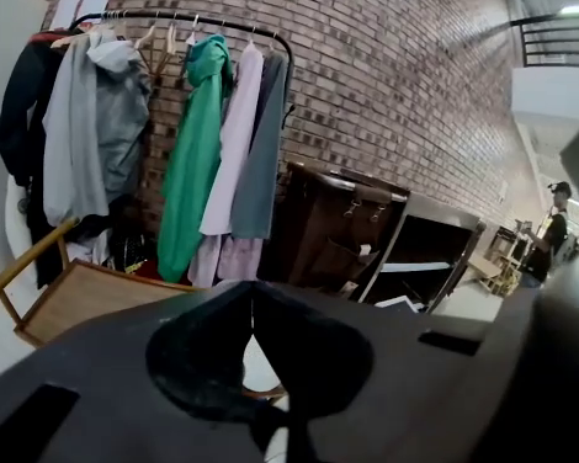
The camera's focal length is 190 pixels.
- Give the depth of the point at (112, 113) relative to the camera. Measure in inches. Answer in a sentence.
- The z-distance from the camera to the point at (112, 113) is 15.7 inches.
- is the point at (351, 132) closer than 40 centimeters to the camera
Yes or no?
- no
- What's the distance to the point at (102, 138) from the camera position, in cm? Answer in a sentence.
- The point at (102, 138) appears at a camera distance of 40.8 centimeters.
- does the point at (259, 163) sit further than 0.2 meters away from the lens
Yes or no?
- yes
